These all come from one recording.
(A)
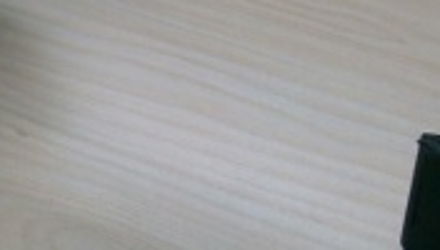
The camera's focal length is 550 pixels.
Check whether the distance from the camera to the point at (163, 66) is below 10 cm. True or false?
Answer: false
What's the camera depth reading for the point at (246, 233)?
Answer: 25.0 cm
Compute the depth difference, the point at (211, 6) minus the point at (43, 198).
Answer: 7.0 cm
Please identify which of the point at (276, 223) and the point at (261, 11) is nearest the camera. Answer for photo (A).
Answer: the point at (276, 223)
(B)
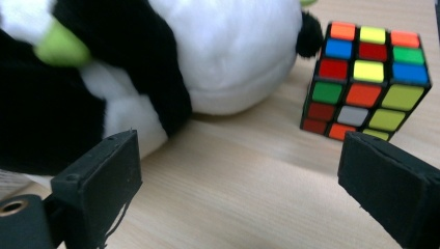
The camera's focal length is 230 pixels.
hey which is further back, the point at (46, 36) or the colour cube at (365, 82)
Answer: the colour cube at (365, 82)
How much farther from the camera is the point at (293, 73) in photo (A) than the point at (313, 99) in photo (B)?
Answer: 15.3 cm
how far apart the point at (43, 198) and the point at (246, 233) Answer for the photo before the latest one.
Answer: 9.3 cm
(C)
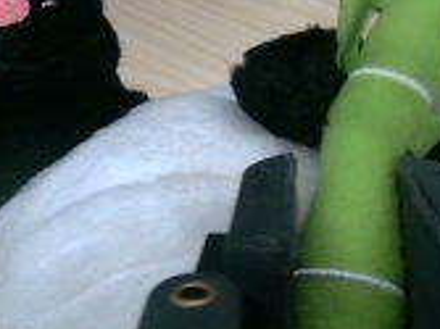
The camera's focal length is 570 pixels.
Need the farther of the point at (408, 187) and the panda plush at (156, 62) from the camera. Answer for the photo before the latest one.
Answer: the panda plush at (156, 62)
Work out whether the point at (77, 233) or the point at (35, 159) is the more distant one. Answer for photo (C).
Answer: the point at (35, 159)
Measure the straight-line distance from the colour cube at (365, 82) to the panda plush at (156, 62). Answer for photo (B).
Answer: 11.2 cm
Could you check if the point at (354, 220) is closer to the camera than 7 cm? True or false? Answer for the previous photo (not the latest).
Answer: false
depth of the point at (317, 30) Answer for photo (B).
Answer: 14.6 cm
